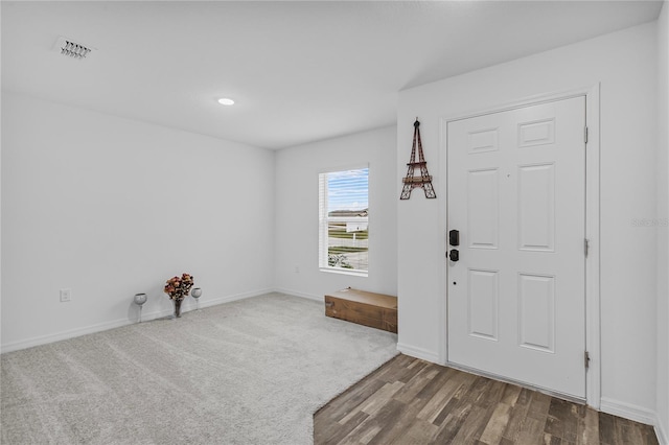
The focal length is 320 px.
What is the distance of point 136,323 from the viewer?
12.5ft

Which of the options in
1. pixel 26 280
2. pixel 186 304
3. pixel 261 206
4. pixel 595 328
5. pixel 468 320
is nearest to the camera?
pixel 595 328

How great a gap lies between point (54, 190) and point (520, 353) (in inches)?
177

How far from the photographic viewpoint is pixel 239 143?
500 centimetres

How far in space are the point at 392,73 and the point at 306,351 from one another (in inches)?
100

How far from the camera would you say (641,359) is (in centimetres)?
198

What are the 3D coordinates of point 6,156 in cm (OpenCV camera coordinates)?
(-304, -62, 301)

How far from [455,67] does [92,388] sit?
362 cm

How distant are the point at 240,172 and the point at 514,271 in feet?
13.0

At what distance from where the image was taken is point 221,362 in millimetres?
2754

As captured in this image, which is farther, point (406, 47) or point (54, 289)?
point (54, 289)

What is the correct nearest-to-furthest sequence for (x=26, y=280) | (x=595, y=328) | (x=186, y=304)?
(x=595, y=328) → (x=26, y=280) → (x=186, y=304)

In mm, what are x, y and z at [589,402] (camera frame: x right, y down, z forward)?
(1667, 1181, 2127)

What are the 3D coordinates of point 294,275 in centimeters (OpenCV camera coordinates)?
(-65, 85, 525)

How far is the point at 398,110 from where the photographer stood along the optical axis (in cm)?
303

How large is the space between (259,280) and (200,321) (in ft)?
4.84

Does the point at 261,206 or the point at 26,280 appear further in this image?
the point at 261,206

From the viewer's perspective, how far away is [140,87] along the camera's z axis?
2.92m

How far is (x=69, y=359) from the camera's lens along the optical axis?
9.24 feet

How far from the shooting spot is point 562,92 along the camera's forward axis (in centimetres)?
223

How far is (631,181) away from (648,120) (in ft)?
1.22

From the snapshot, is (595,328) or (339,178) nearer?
(595,328)

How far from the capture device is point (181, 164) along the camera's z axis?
14.2 ft
